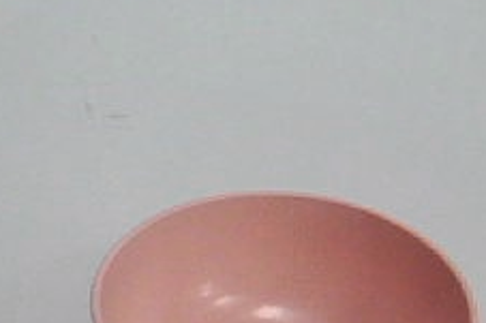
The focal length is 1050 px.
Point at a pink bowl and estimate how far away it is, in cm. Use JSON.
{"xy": [262, 277], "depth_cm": 42.0}
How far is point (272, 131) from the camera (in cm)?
59.8
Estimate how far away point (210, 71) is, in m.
0.66
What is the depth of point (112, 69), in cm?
65.4
